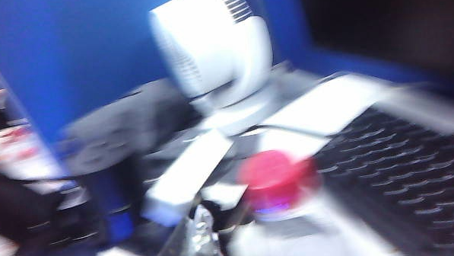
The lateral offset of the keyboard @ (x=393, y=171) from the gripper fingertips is 19 cm to the right.
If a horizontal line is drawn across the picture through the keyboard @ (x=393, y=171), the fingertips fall below it.
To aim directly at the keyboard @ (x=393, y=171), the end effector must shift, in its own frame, down.
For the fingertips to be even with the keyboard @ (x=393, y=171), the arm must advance 22 cm.
